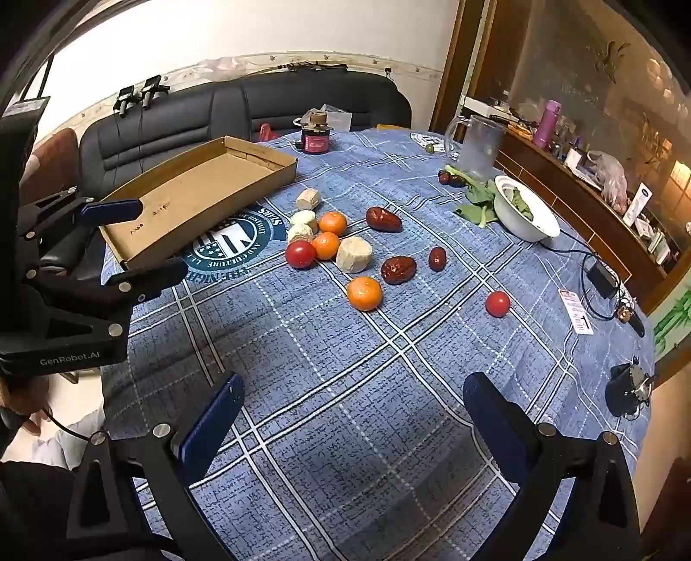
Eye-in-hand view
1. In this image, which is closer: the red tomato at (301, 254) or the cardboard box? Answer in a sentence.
Looking at the red tomato at (301, 254) and the cardboard box, what sits nearer the lens is the red tomato.
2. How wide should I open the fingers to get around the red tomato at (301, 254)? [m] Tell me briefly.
In reality, the red tomato at (301, 254) is 0.032 m wide.
